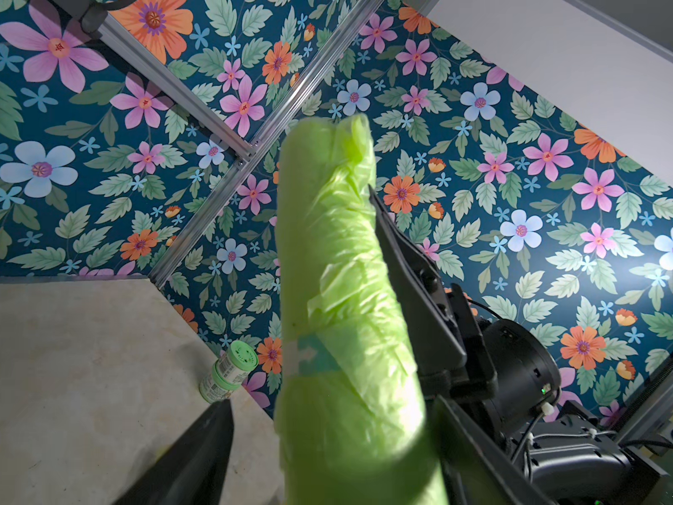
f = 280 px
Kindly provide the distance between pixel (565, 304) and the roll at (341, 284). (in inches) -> 30.0 inches
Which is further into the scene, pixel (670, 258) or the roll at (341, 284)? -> pixel (670, 258)
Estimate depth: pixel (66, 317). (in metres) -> 0.482 metres
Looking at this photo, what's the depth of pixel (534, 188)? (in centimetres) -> 66.2 centimetres
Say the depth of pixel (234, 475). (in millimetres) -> 481 millimetres
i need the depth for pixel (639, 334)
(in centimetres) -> 61.3 centimetres
